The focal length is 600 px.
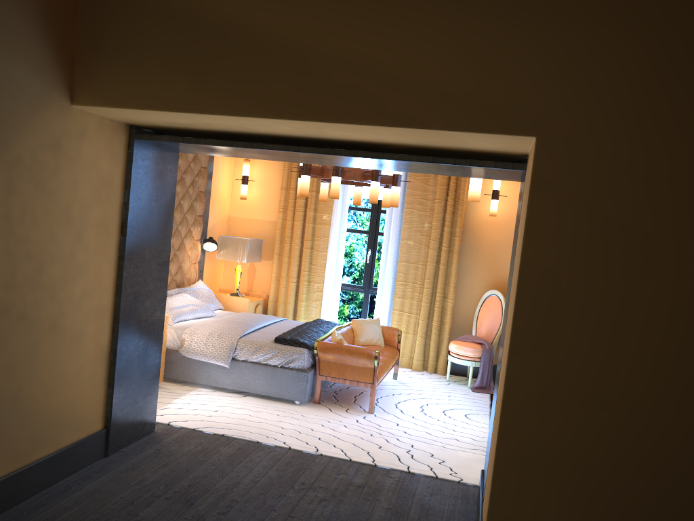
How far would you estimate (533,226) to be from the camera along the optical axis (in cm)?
280

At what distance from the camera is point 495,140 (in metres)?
2.97

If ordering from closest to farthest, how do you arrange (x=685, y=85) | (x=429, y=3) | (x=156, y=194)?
(x=685, y=85) < (x=429, y=3) < (x=156, y=194)

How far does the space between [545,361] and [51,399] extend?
2734 millimetres

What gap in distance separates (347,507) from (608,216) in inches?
89.4

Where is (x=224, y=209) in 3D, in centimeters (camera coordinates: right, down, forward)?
(-166, -86, 816)

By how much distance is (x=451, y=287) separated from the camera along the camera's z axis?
24.4 feet

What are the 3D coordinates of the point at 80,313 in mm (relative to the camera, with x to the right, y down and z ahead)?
(-1607, 240, 3621)

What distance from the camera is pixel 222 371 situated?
18.8 ft

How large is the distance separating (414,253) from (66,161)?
16.1 ft

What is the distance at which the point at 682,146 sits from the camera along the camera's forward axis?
2.64 m

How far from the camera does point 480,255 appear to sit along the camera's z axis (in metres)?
7.55

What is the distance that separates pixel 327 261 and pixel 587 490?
5359 millimetres

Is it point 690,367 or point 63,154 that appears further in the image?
point 63,154

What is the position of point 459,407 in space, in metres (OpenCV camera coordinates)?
(1.15, 1.37, 6.14)

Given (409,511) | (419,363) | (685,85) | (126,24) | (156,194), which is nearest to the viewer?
(685,85)

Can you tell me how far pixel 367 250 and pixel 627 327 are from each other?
553 centimetres

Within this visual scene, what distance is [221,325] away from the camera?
607 centimetres

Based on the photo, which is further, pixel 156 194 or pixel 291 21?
pixel 156 194

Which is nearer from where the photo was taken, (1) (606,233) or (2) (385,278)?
(1) (606,233)

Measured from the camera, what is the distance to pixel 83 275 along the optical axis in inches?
142

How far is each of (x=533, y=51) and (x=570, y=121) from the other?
37cm

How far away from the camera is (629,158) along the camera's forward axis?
269 cm
